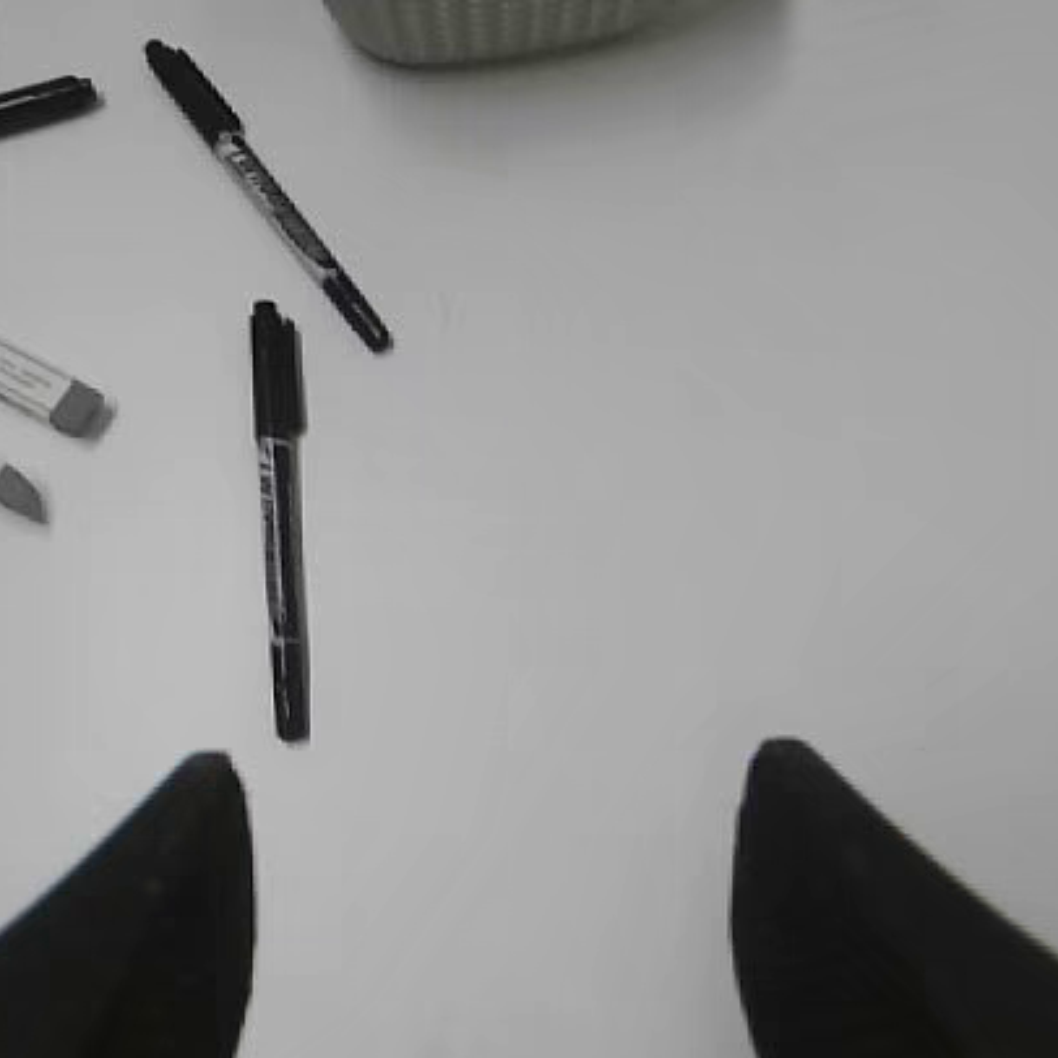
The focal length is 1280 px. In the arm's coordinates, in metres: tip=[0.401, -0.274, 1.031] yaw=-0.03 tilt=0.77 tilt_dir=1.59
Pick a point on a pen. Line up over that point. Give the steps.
Pen: pixel (181, 76)
Going straight down, the gripper lands at: (530, 964)
Gap right in the image ≈ -0.114 m
Gap up in the image ≈ 0.291 m
Image right, in the arm's axes = (cos(yaw), sin(yaw)) = (cos(-0.03), sin(-0.03)) = (1.000, -0.030)
Image up, in the arm's axes = (-sin(yaw), cos(yaw)) = (0.030, 1.000)
Move = gap right × image right + gap up × image up = -0.114 × (1.000, -0.030) + 0.291 × (0.030, 1.000) = (-0.105, 0.294) m
Goal = tip + move = (0.401, -0.274) + (-0.105, 0.294) = (0.296, 0.020) m
Distance to move = √((-0.105)² + 0.294²) = 0.312 m
Lined up before the move (within 0.02 m)? 0.312 ≥ 0.02, so no
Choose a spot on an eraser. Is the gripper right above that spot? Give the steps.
Eraser: pixel (53, 397)
Going straight down, the gripper lands at: (530, 964)
Gap right in the image ≈ -0.145 m
Gap up in the image ≈ 0.170 m
Image right, in the arm's axes = (cos(yaw), sin(yaw)) = (cos(-0.03), sin(-0.03)) = (1.000, -0.030)
Image up, in the arm's axes = (-sin(yaw), cos(yaw)) = (0.030, 1.000)
Move = gap right × image right + gap up × image up = -0.145 × (1.000, -0.030) + 0.170 × (0.030, 1.000) = (-0.140, 0.174) m
Goal = tip + move = (0.401, -0.274) + (-0.140, 0.174) = (0.261, -0.100) m
Distance to move = √((-0.140)² + 0.174²) = 0.223 m
Lined up (within 0.02 m)? 0.223 ≥ 0.02, so no
